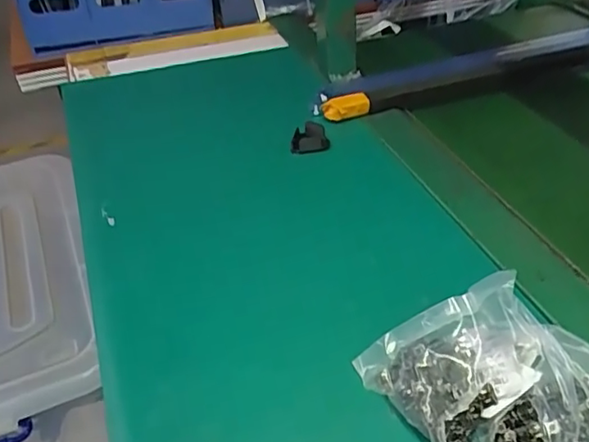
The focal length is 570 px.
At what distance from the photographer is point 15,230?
1.05 m

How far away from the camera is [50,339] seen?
877 mm

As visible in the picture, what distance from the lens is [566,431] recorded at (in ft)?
1.03

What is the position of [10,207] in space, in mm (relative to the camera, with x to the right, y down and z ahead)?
(-521, -26, 1066)

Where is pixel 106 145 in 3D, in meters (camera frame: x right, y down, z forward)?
(-0.313, -0.126, 0.962)

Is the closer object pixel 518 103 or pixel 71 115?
pixel 518 103

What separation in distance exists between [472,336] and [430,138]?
0.29 m

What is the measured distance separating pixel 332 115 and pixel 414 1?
44.2 centimetres

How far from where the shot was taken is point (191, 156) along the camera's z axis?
3.243 feet

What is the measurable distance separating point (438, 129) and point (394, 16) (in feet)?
1.11

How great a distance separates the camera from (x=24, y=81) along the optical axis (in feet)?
2.63

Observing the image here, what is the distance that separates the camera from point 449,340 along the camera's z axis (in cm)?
34.4

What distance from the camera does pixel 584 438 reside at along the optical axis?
31.4cm

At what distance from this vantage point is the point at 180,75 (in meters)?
0.77

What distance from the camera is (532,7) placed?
0.97m

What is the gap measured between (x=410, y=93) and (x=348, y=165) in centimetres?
11.6

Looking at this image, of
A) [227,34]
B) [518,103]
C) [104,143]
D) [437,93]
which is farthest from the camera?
[104,143]

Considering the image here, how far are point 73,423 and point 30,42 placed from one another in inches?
23.97

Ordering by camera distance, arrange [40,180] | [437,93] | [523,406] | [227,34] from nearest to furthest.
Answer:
[523,406] → [437,93] → [227,34] → [40,180]

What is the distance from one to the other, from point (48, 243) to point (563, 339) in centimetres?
96.0

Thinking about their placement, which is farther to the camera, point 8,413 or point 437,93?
point 8,413

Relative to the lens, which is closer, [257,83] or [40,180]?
[257,83]

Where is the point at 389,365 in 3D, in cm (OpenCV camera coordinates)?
(6.2, 9.3, 36.5)
